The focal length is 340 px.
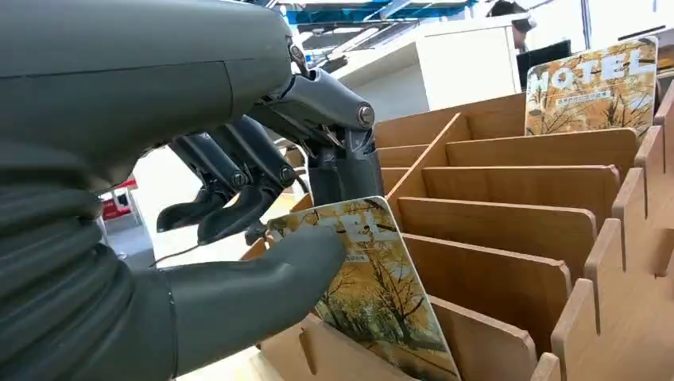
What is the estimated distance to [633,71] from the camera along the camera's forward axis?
16.3 cm

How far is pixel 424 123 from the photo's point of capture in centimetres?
29.4

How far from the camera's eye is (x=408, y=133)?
306mm

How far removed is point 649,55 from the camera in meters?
0.158

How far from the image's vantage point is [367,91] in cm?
78.2

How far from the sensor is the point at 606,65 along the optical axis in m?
0.172

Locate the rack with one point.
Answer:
[509, 206]

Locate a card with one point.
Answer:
[373, 294]
